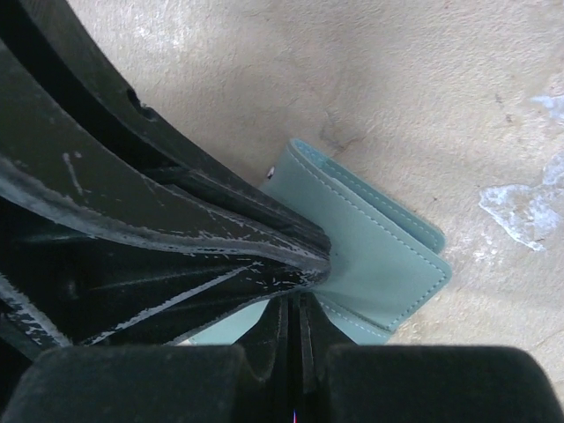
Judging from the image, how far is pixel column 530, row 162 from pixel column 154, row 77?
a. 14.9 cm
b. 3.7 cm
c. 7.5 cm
a. 14.9 cm
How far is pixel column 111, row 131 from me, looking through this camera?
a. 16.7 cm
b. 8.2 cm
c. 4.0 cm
b. 8.2 cm
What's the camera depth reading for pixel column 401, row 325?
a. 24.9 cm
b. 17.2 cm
b. 17.2 cm
